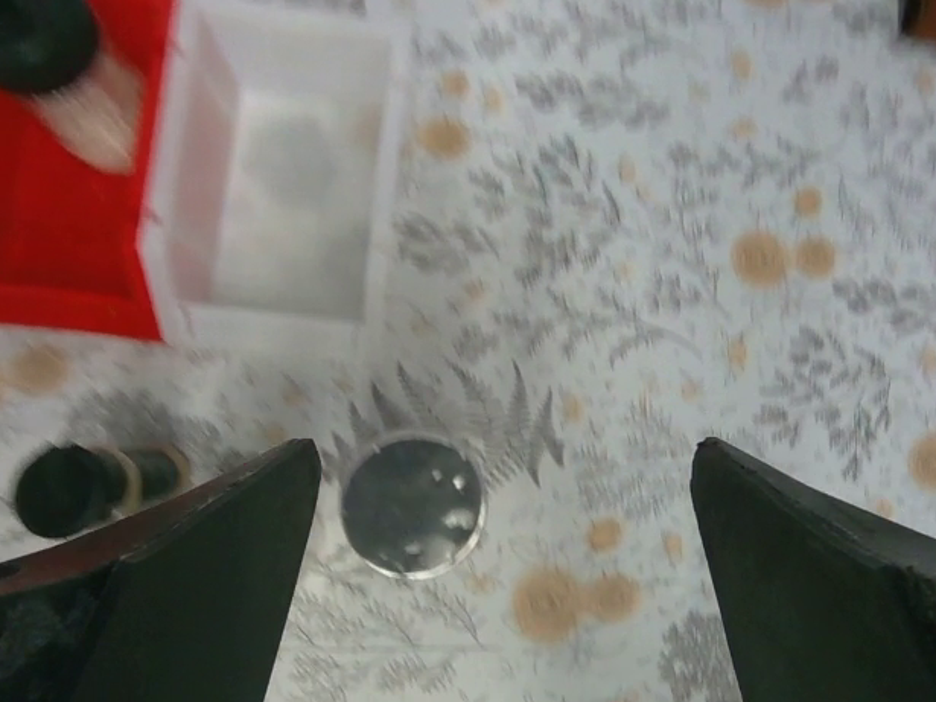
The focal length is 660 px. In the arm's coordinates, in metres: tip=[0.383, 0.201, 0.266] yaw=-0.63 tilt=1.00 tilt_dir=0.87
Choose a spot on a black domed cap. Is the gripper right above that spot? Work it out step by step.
Black domed cap: at (26, 41)
Where the gripper would land: (476, 454)
Offset right in the image ≈ -0.200 m
Offset up in the image ≈ 0.185 m
Image right, in the arm's axes = (cos(yaw), sin(yaw)) = (cos(-0.63), sin(-0.63)) = (0.808, -0.589)
Image up, in the arm's axes = (-sin(yaw), cos(yaw)) = (0.589, 0.808)
Move = offset right × image right + offset up × image up = -0.200 × (0.808, -0.589) + 0.185 × (0.589, 0.808) = (-0.053, 0.267) m
New position = tip + move = (0.383, 0.201) + (-0.053, 0.267) = (0.330, 0.468) m
Length of the move = √((-0.053)² + 0.267²) = 0.272 m
Lined up (within 0.02 m)? 0.272 ≥ 0.02, so no
